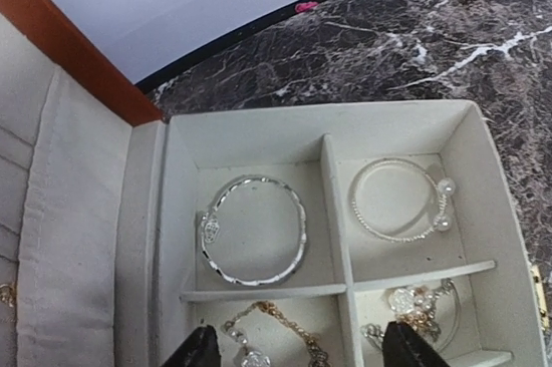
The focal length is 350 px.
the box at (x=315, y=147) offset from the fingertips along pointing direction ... 4.9 inches
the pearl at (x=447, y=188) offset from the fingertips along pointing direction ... 4.3 inches
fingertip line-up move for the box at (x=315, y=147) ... right: 0.4 inches, up: 0.4 inches
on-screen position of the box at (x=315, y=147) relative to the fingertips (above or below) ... above
